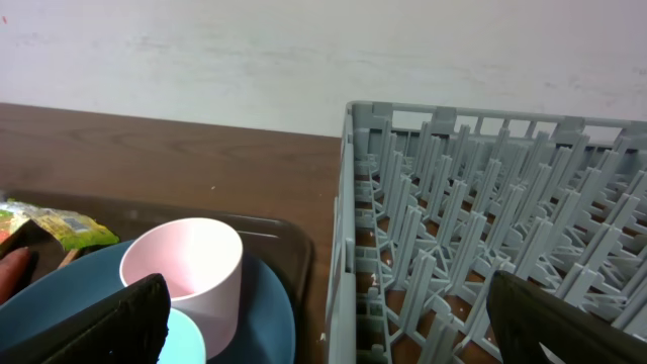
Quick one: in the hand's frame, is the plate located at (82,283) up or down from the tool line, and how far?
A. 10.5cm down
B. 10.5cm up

A

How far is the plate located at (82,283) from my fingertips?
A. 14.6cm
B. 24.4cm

B

